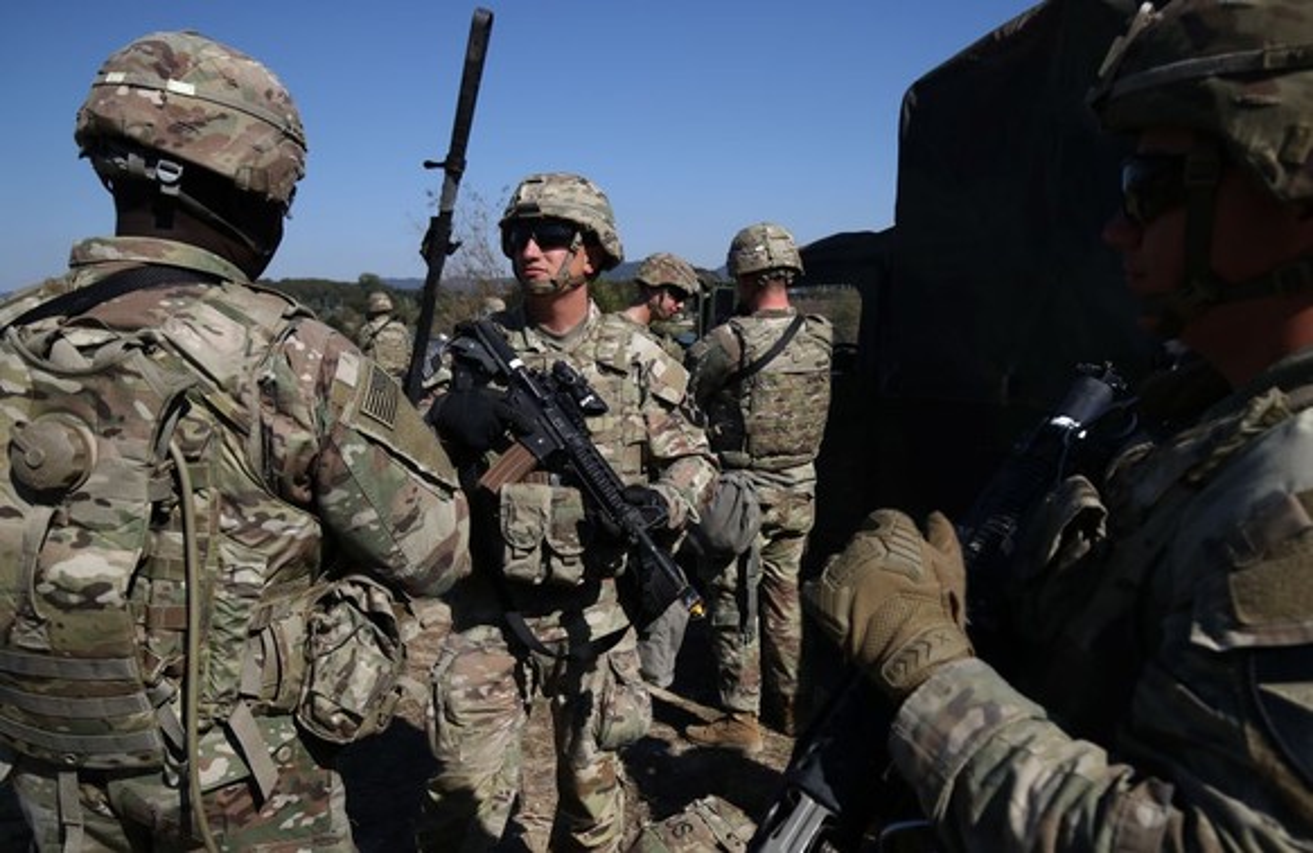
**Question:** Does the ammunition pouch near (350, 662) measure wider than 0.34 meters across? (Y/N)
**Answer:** N

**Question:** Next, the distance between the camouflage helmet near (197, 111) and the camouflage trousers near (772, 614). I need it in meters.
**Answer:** 2.32 meters

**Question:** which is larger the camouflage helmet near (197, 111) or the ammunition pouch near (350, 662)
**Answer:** the camouflage helmet

